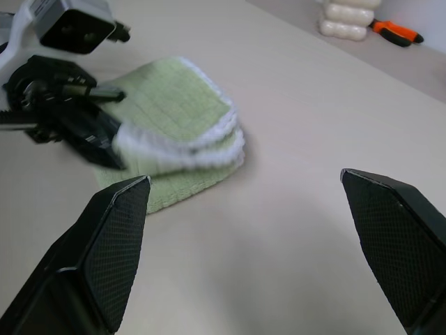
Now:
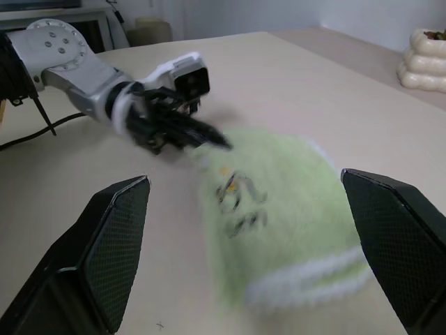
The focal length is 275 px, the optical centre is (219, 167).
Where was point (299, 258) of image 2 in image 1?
[211, 171]
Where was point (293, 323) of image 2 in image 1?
[203, 218]
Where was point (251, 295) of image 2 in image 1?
[167, 201]
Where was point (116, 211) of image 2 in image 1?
on the gripper
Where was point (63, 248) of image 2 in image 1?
on the gripper
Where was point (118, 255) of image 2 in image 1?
on the gripper
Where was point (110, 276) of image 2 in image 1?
on the gripper
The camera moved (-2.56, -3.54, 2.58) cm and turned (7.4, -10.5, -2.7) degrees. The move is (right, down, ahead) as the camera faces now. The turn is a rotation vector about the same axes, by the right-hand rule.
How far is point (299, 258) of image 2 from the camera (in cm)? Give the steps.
Match in image 1: (211, 171)
Lens distortion: small
Without the rotation = (211, 171) rotated by (-7.4, 10.5, 2.7) degrees = (261, 208)
Disparity in y = 208 - 258 = -50 px
Pixels from centre = 208 - 167 = 41 px
Depth = (focal length * move down - pixels from centre * move ahead) / disparity = (275 * (-3.54) - 41 * 2.58) / (-50) = (-973.5 - 105.78) / (-50) = -1079.28 / (-50) = 21.6 cm
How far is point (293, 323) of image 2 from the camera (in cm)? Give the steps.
Match in image 1: (203, 218)
Lens distortion: small
Without the rotation = (203, 218) rotated by (-7.4, 10.5, 2.7) degrees = (251, 257)
Disparity in y = 257 - 323 = -66 px
Pixels from centre = 257 - 167 = 90 px
Depth = (focal length * move down - pixels from centre * move ahead) / disparity = (275 * (-3.54) - 90 * 2.58) / (-66) = (-973.5 - 232.2) / (-66) = -1205.7 / (-66) = 18.3 cm
